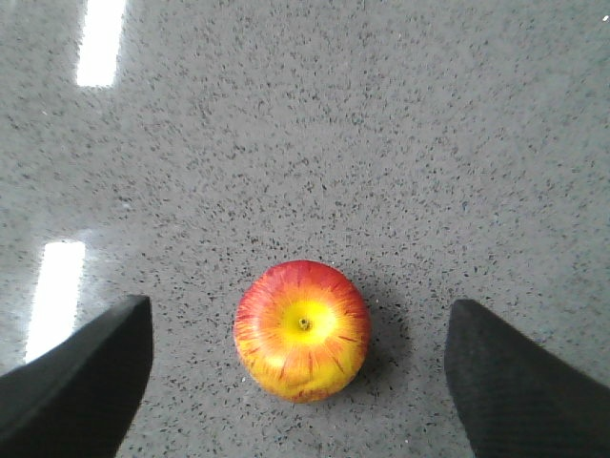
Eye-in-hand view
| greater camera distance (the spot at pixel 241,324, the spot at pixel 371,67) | spot at pixel 371,67 |
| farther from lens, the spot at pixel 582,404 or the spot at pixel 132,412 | spot at pixel 132,412 |
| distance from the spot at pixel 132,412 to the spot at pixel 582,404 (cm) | 8.9 |
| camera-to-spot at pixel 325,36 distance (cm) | 37.5 |
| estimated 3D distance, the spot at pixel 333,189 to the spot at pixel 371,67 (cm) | 10.7 |
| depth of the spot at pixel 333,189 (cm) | 32.8 |
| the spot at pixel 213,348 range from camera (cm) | 29.2 |
